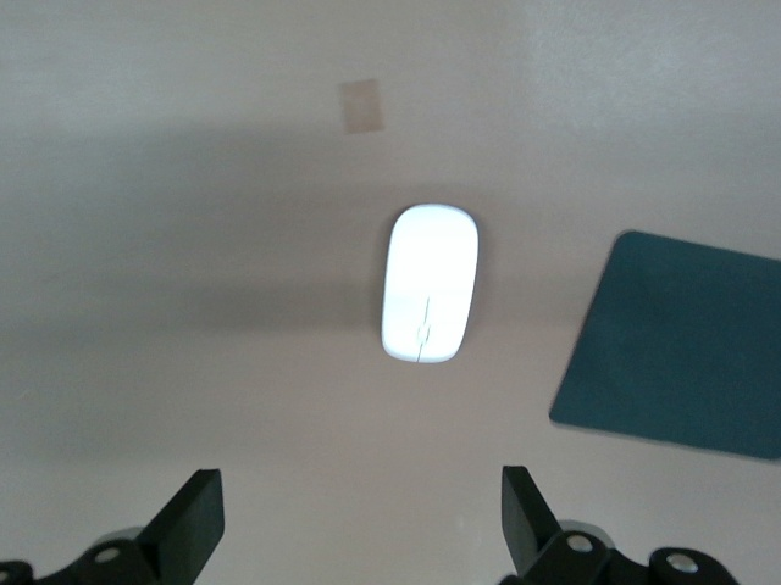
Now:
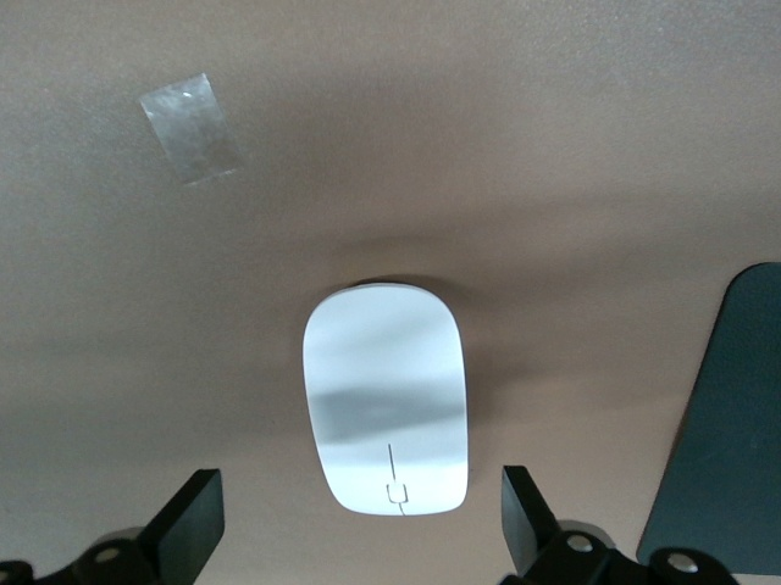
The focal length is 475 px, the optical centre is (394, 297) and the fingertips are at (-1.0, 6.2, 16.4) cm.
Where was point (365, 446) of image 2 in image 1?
[413, 298]
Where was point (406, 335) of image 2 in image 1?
[450, 233]
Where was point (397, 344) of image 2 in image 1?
[444, 238]
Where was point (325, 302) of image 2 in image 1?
[408, 210]
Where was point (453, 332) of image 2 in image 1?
[476, 237]
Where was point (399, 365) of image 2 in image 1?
[444, 250]
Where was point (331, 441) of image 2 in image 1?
[395, 292]
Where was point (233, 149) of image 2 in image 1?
[381, 120]
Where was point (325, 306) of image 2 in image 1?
[407, 212]
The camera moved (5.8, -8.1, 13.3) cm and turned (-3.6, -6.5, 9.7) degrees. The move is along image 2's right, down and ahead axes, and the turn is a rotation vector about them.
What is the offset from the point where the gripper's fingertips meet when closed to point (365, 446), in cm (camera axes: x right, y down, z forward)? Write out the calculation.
Same point in image 1: (413, 298)
Lens distortion: small
With the camera's turn undone = (413, 298) rotated by (3.6, 6.5, -9.7) degrees = (465, 260)
Parallax in y = 260 - 446 = -186 px
Pixels from centre = 260 - 297 = -37 px
Depth = (focal length * move down - pixels from centre * move ahead) / parallax = (475 * (-8.1) - (-37) * 13.3) / (-186) = (-3847.5 - (-492.1)) / (-186) = -3355.4 / (-186) = 18.0 cm
Right of the camera = (x - centre x) * depth / focal length = (365 - 394) * 18.0 / 475 = -1.1 cm
Down from the camera = (y - centre y) * depth / focal length = (446 - 297) * 18.0 / 475 = 5.6 cm
Offset = (right, down, depth) - fingertips = (-1.1, 5.6, 18.0) - (-1.0, 6.2, 16.4) = (-0.1, -0.6, 1.6) cm
Between the fingers? no
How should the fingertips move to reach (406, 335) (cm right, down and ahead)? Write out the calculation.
Same point in image 1: (450, 233)
Lens distortion: small
With the camera's turn undone = (450, 233) rotated by (3.6, 6.5, -9.7) degrees = (492, 187)
Parallax in y = 187 - 335 = -148 px
Pixels from centre = 187 - 297 = -110 px
Depth = (focal length * move down - pixels from centre * move ahead) / parallax = (475 * (-8.1) - (-110) * 13.3) / (-148) = (-3847.5 - (-1463)) / (-148) = -2384.5 / (-148) = 16.1 cm
Right of the camera = (x - centre x) * depth / focal length = (406 - 394) * 16.1 / 475 = 0.4 cm
Down from the camera = (y - centre y) * depth / focal length = (335 - 297) * 16.1 / 475 = 1.3 cm
Offset = (right, down, depth) - fingertips = (0.4, 1.3, 16.1) - (-1.0, 6.2, 16.4) = (1.4, -4.9, -0.3) cm
Between the fingers? no
